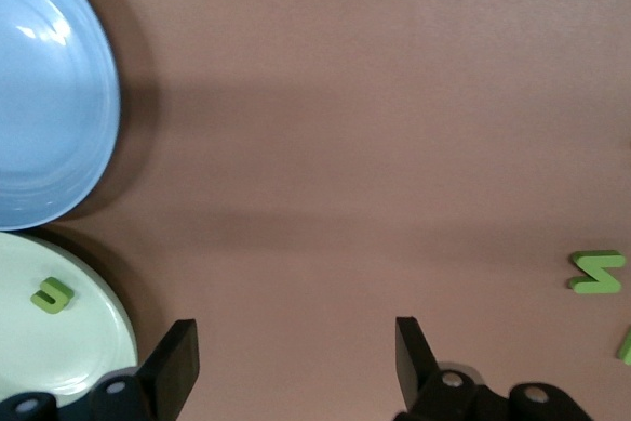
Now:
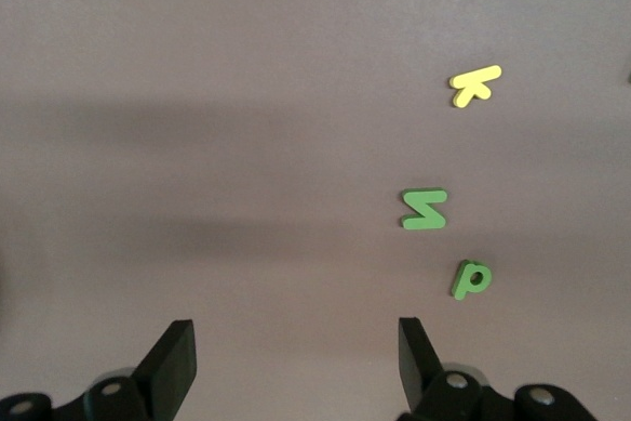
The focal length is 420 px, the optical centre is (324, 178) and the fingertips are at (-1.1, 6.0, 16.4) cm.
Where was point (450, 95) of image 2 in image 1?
out of view
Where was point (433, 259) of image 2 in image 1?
[602, 322]
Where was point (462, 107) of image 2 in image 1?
out of view
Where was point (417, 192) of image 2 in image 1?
[591, 256]
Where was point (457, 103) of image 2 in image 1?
out of view
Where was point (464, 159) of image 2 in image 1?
out of view
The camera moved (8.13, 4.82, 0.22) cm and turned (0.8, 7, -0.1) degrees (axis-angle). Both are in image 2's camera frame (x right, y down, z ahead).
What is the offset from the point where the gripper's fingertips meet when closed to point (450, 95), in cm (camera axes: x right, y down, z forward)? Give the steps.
Same point in image 1: out of view, so can't triangulate
Estimated depth ≈ 29.2 cm
Right of the camera = (x - centre x) * depth / focal length = (450 - 324) * 29.2 / 420 = 8.8 cm
Down from the camera = (y - centre y) * depth / focal length = (95 - 178) * 29.2 / 420 = -5.8 cm
Offset = (right, down, depth) - fingertips = (8.8, -5.8, 29.2) - (-1.1, 6.0, 16.4) = (9.9, -11.8, 12.8) cm
Between the fingers? no
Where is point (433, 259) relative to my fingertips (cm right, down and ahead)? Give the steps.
Same point in image 1: (602, 322)
Lens distortion: small
Corrected for the turn = (602, 322) rotated by (-0.8, -7, 0.1) degrees = (534, 319)
Shift in x = 534 - 433 = 101 px
Pixels from centre = 534 - 324 = 210 px
Depth = (focal length * move right - pixels from centre * move ahead) / shift = (420 * 8.13 - 210 * 0.22) / 101 = (3414.6 - 46.2) / 101 = 3368.4 / 101 = 33.4 cm
Right of the camera = (x - centre x) * depth / focal length = (433 - 324) * 33.4 / 420 = 8.7 cm
Down from the camera = (y - centre y) * depth / focal length = (259 - 178) * 33.4 / 420 = 6.4 cm
Offset = (right, down, depth) - fingertips = (8.7, 6.4, 33.4) - (-1.1, 6.0, 16.4) = (9.8, 0.4, 17.0) cm
Between the fingers? no
